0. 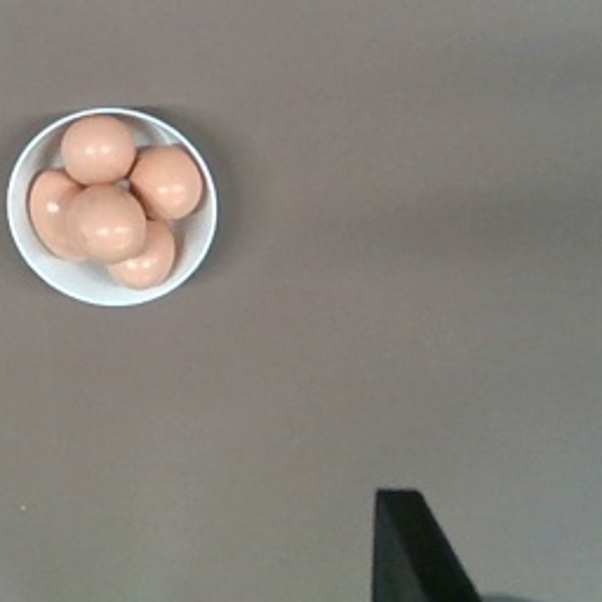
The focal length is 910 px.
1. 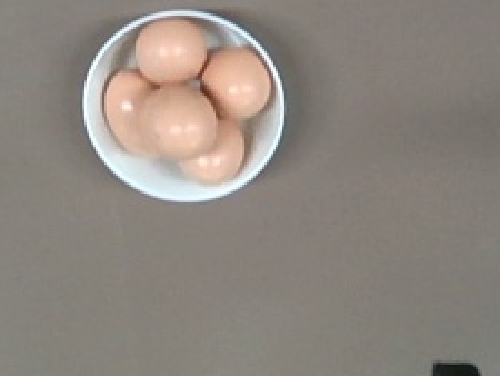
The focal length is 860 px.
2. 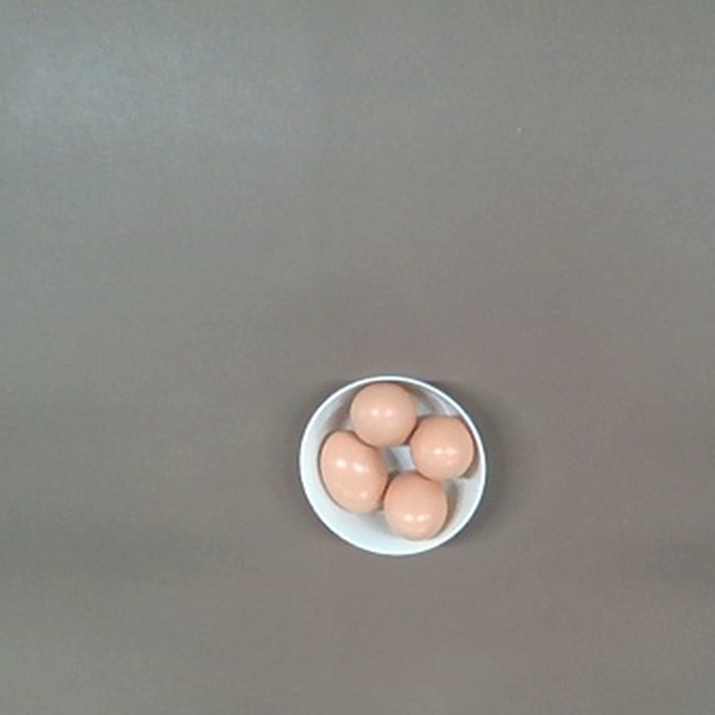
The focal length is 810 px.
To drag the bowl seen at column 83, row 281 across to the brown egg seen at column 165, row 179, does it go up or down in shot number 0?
up
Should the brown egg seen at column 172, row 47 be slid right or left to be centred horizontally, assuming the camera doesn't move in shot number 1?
right
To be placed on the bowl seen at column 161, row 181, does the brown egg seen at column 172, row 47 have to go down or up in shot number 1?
down
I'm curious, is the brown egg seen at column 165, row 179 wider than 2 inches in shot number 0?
no
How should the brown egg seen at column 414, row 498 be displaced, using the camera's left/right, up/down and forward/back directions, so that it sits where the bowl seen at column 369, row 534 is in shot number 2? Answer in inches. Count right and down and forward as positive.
(-1.3, +1.0, +0.8)
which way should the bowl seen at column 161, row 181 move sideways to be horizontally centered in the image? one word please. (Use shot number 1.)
right
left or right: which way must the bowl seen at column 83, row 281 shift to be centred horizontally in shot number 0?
right
